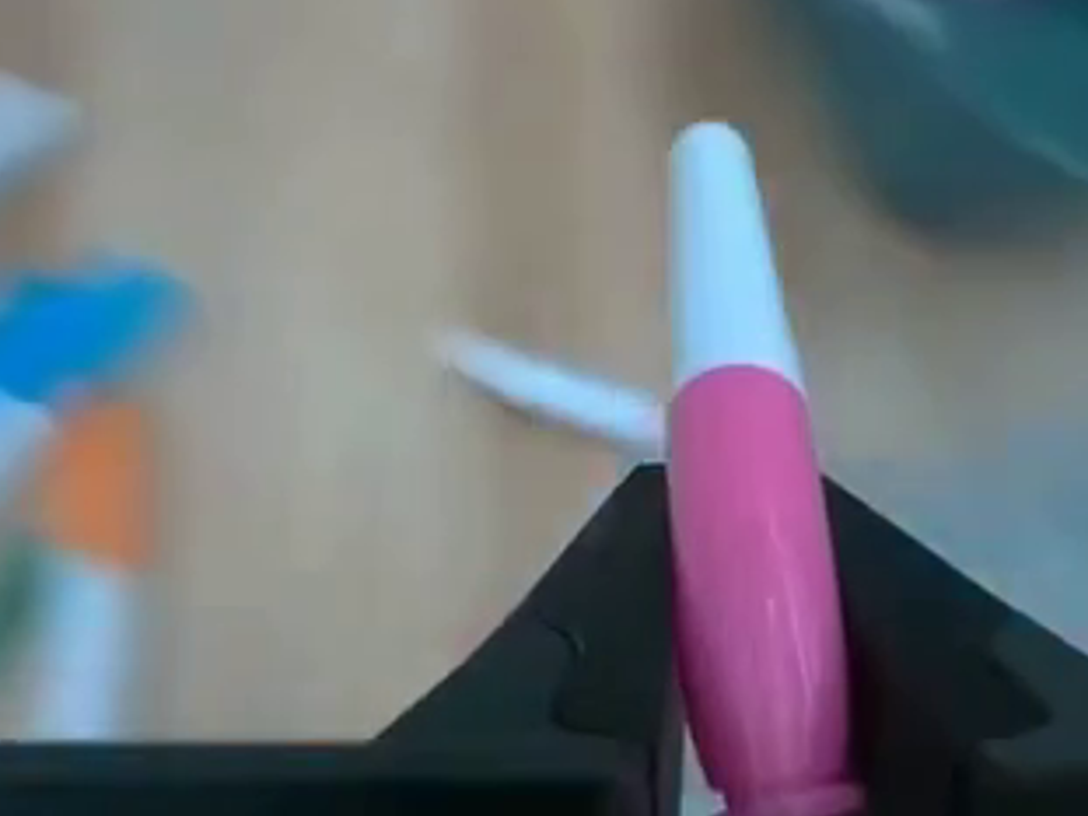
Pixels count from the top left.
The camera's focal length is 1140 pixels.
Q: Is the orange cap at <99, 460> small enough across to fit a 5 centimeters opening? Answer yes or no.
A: yes
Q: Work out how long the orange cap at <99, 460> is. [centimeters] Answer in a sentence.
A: The real-world length of the orange cap at <99, 460> comes to approximately 3.2 centimeters.
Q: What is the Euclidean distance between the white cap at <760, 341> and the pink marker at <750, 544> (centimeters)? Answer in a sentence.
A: The real-world distance between the white cap at <760, 341> and the pink marker at <750, 544> is approximately 2.3 centimeters.
